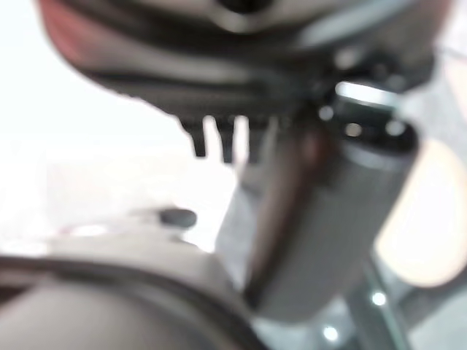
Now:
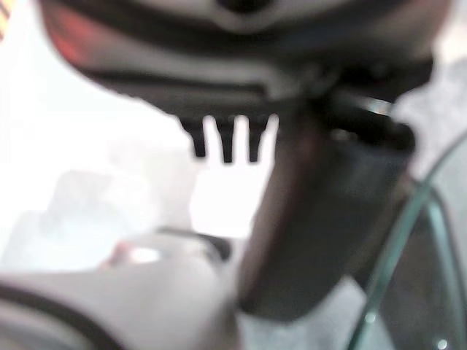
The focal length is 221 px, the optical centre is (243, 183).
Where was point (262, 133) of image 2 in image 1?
on the gripper
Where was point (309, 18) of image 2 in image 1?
on the gripper
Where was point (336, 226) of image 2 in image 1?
on the gripper
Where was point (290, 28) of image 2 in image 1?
on the gripper
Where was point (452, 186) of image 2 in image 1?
hidden
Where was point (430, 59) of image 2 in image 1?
on the gripper
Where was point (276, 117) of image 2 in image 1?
on the gripper
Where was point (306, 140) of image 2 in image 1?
on the gripper
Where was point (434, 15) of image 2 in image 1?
on the gripper
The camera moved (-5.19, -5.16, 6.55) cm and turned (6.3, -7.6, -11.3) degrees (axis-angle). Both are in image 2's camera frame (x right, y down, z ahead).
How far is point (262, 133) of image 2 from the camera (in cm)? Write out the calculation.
In image 1: it moves with the camera, so can't triangulate
Depth ~ 11.5 cm
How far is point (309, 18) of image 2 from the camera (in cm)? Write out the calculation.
In image 1: it moves with the camera, so can't triangulate
Depth ~ 3.8 cm
